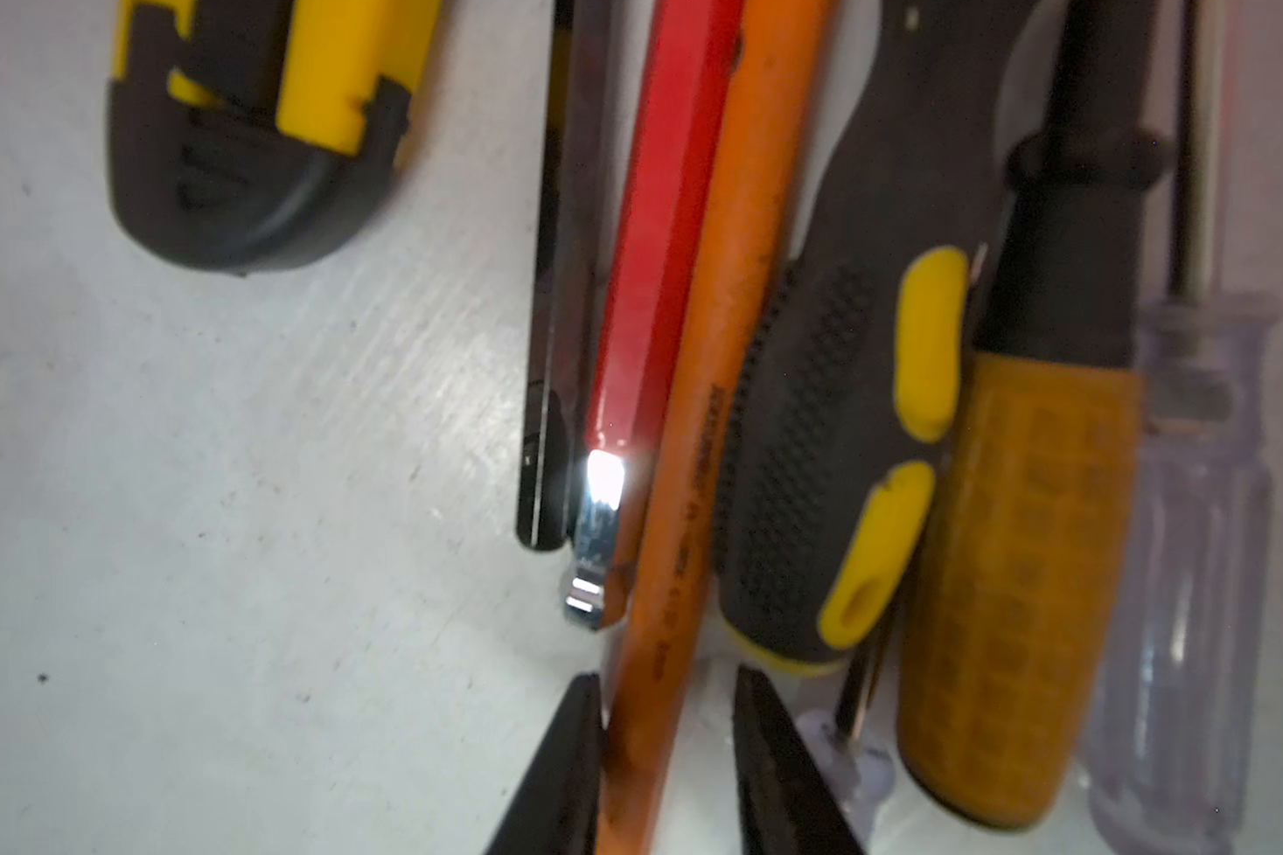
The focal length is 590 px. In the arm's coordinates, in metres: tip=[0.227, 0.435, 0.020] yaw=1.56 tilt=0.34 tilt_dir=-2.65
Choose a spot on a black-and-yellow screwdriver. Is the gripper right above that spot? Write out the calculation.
Black-and-yellow screwdriver: at (847, 392)
Spot straight below the gripper: (653, 704)
Offset right in the image ≈ 0.024 m
Offset up in the image ≈ 0.052 m
Image right, in the arm's axes = (cos(yaw), sin(yaw)) = (cos(1.56), sin(1.56)) = (0.011, 1.000)
Image up, in the arm's axes = (-sin(yaw), cos(yaw)) = (-1.000, 0.011)
Move = offset right × image right + offset up × image up = 0.024 × (0.011, 1.000) + 0.052 × (-1.000, 0.011) = (-0.052, 0.025) m
Target = tip + move = (0.227, 0.435) + (-0.052, 0.025) = (0.175, 0.460) m
Distance to move = √((-0.052)² + 0.025²) = 0.058 m
Lined up (within 0.02 m)? 0.058 ≥ 0.02, so no
